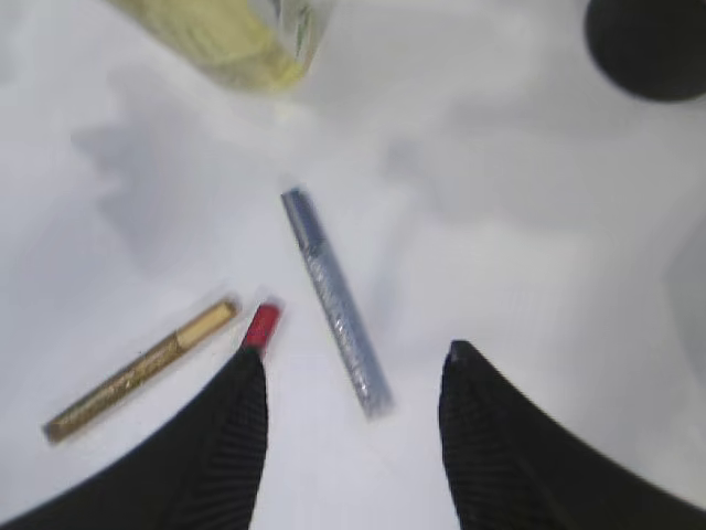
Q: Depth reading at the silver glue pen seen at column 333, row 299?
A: About 0.285 m from the camera.
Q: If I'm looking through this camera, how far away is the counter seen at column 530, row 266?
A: It's 0.283 m away.
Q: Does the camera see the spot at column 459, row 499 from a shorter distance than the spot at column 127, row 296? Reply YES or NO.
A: YES
